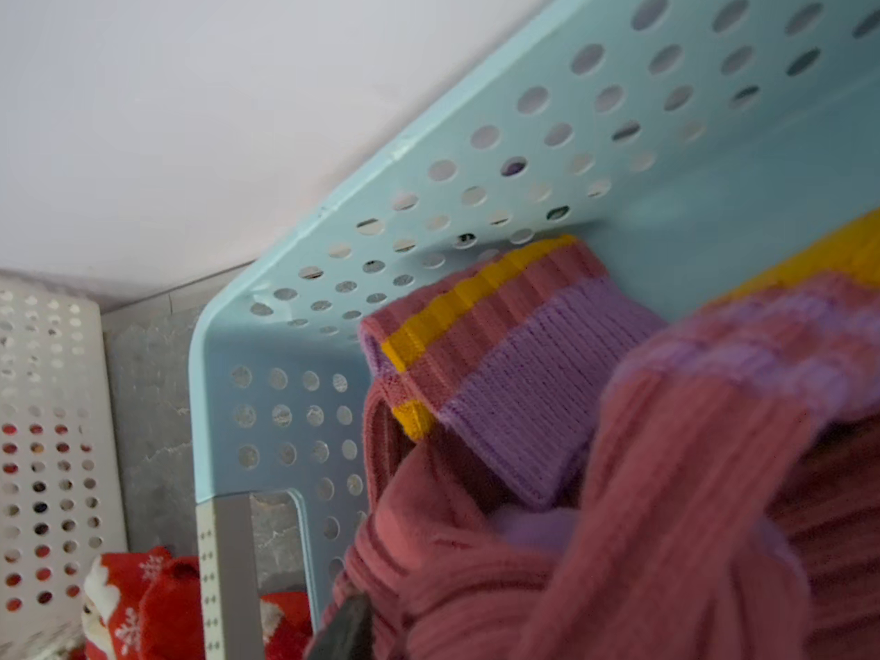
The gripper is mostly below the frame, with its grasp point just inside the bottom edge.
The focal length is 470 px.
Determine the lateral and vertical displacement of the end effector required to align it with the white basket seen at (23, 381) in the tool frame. left: 35.0 centimetres; down: 9.4 centimetres
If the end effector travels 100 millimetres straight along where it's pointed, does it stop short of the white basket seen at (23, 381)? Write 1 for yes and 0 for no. 1
